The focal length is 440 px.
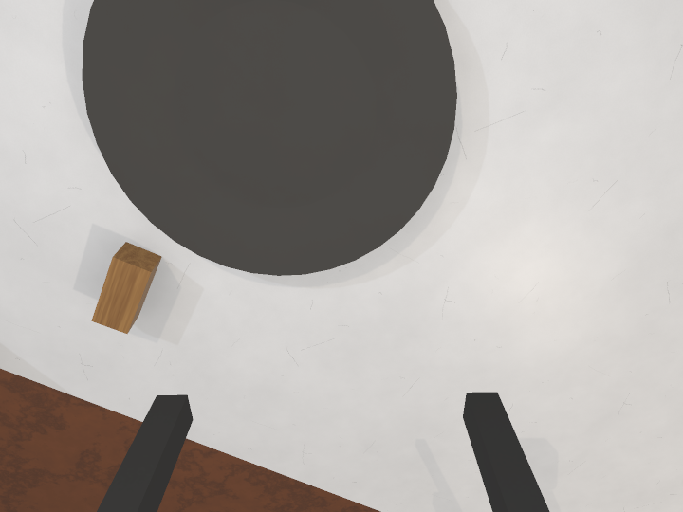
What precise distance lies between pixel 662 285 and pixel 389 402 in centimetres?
27.5

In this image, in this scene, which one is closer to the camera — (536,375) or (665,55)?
(665,55)

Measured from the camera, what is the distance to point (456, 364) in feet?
1.416

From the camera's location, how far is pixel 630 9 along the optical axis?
284 mm

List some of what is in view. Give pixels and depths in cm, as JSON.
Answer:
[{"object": "block", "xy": [125, 287], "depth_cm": 35.0}, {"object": "plate", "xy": [272, 121], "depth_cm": 30.9}]

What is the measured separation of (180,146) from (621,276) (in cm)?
38.0

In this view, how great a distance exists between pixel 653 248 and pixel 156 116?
0.408 metres

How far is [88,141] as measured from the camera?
0.317m

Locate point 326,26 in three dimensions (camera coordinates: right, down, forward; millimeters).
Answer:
(-9, -147, 281)

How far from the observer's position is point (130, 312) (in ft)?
1.186

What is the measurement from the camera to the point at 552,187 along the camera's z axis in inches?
13.49

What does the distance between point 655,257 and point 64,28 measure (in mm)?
480

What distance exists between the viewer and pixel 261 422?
46.6cm

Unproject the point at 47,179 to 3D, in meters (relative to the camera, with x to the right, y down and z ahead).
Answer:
(-0.221, -0.058, 0.331)

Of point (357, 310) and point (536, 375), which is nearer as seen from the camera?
point (357, 310)

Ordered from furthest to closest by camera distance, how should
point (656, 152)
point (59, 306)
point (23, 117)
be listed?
point (59, 306)
point (656, 152)
point (23, 117)

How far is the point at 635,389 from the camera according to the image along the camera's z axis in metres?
0.454

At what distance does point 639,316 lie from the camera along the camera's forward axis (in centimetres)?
40.7
